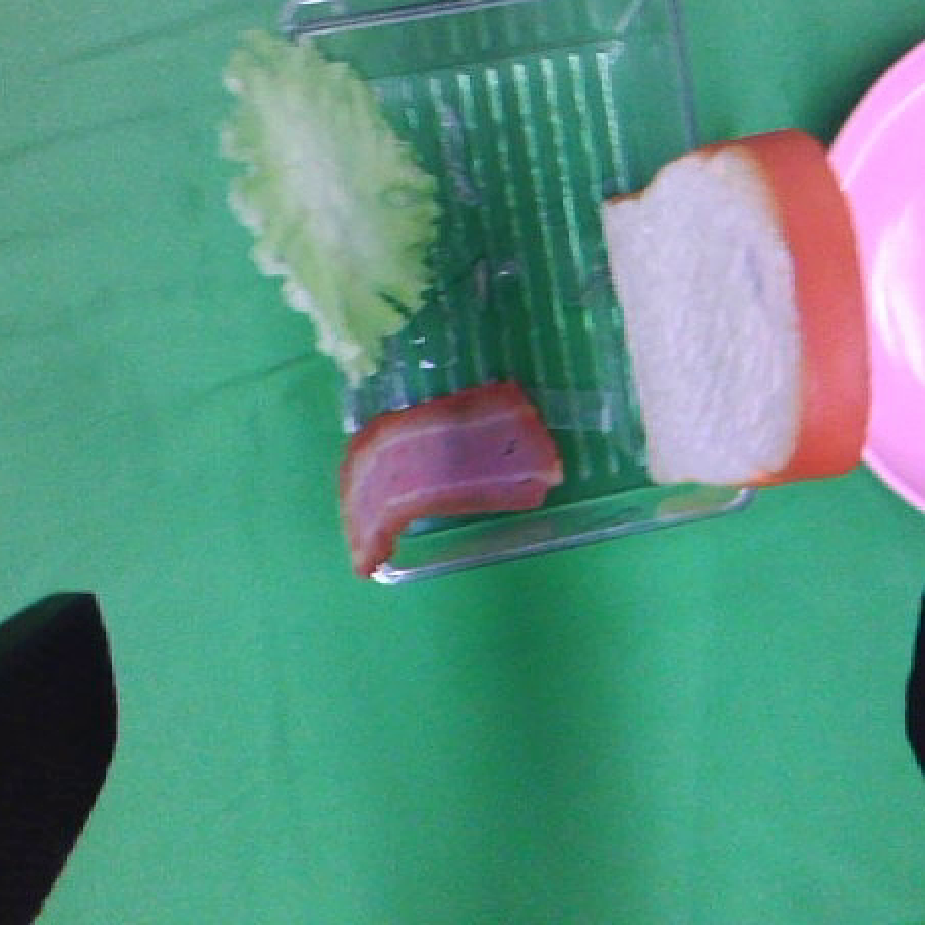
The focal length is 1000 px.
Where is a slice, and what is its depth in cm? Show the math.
Position in the image: (732, 253)
Edge pixels: (712, 144), (776, 481)
Size in the image = √((776 − 712)² + (481 − 144)²) = 343 px
Physical size ≈ 9.6 cm
Depth = focal length × physical size ÷ size in the image = 1000 × 9.6 ÷ 343 = 28.0 cm
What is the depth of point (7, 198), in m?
0.368
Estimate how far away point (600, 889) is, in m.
0.389
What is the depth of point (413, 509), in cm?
36.8
